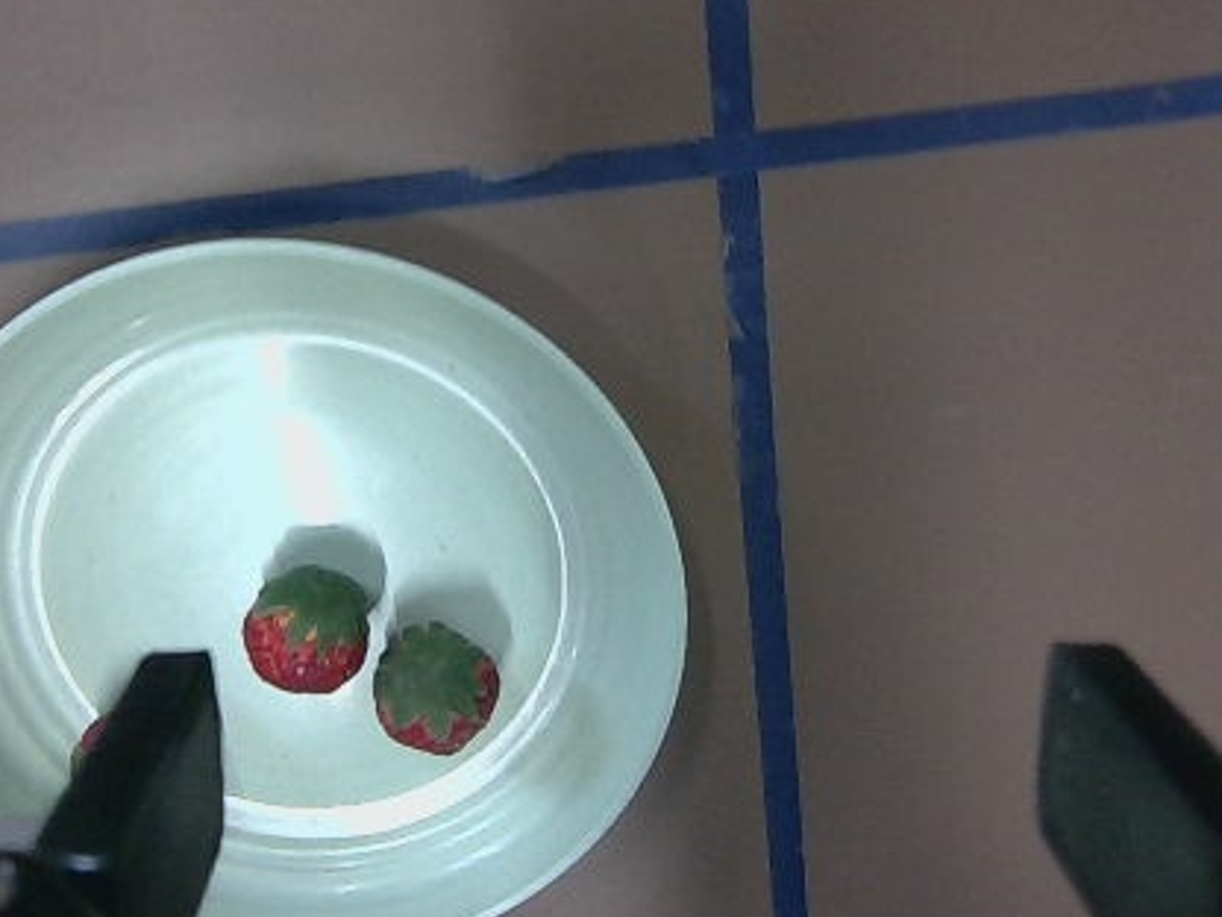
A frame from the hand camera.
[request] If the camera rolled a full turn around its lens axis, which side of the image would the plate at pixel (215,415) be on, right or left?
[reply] left
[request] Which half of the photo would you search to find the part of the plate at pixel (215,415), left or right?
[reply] left
